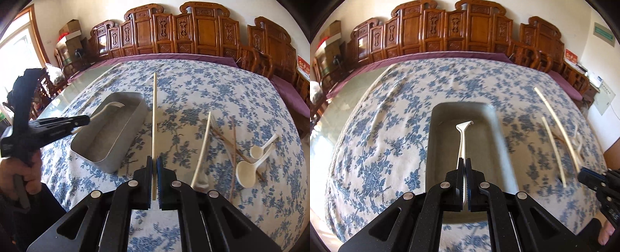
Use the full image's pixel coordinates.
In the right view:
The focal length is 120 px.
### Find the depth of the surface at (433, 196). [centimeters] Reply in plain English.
The depth is 6.7 cm.

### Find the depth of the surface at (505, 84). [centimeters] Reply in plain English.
The depth is 40.2 cm.

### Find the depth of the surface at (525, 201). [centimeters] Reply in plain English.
The depth is 5.8 cm.

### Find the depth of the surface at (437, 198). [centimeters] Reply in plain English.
The depth is 6.6 cm.

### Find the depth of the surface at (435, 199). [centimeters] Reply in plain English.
The depth is 6.5 cm.

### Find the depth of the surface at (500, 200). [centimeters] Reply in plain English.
The depth is 6.4 cm.

